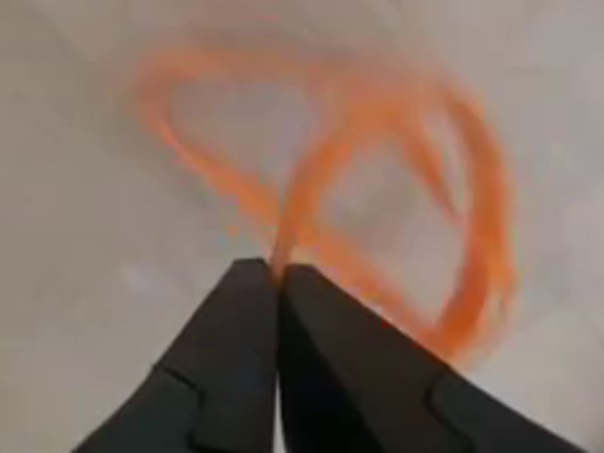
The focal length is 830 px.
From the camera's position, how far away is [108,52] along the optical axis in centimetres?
13.2

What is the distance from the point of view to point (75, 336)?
15.7cm

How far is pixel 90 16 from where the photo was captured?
0.423 ft

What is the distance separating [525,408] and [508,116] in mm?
71

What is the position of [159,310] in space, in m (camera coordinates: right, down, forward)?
(-0.028, 0.016, 0.159)

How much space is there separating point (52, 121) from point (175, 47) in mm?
24

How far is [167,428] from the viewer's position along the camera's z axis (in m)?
0.065

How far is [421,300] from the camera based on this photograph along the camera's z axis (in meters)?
0.173

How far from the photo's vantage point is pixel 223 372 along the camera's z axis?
7.6 centimetres

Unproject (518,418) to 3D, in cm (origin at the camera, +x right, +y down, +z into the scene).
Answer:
(1.7, 1.6, 7.2)

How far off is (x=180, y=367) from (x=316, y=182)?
8.2cm

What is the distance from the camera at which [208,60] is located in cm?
13.7

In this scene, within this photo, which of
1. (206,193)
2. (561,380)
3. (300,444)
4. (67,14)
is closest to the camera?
(300,444)

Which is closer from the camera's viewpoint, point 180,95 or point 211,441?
point 211,441

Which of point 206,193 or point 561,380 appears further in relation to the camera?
point 561,380

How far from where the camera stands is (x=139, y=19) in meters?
0.131

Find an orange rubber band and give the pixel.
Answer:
(364, 180)

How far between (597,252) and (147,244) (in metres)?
0.091
